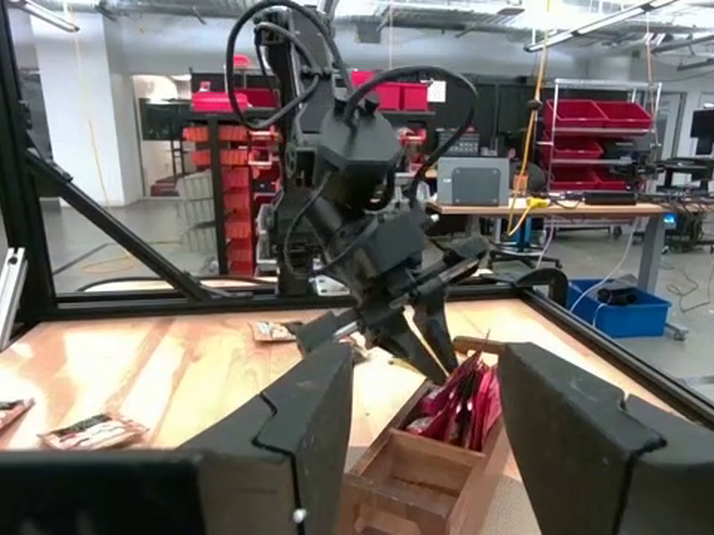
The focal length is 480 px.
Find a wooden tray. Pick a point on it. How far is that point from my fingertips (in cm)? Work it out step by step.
Where the fingertips would meet: at (424, 351), depth ≈ 10.9 cm
Wooden tray: at (421, 482), depth ≈ 34.4 cm
Forward = object depth − fingertip depth = 34.4 − 10.9 = 23.5 cm
Right of the fingertips ≈ 2.1 cm
Down from the fingertips ≈ 13.5 cm
Total distance = √(forward² + right² + down²) = √(23.5² + 2.1² + 13.5²) = 27.2 cm
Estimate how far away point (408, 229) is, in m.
0.369
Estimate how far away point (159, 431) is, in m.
0.436
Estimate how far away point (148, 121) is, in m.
4.323
